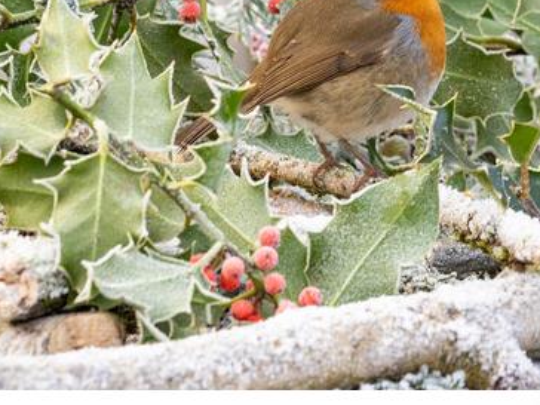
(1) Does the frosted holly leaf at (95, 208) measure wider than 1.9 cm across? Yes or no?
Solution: yes
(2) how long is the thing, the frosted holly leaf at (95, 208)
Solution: approx. 6.2 cm
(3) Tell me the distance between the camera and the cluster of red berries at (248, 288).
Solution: approx. 75.8 cm
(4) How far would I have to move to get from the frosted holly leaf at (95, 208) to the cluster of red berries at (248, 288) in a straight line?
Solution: approx. 7.2 cm
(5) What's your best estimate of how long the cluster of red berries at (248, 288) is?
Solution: approx. 5.3 cm
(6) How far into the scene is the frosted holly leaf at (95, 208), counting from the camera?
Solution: approx. 72.7 cm
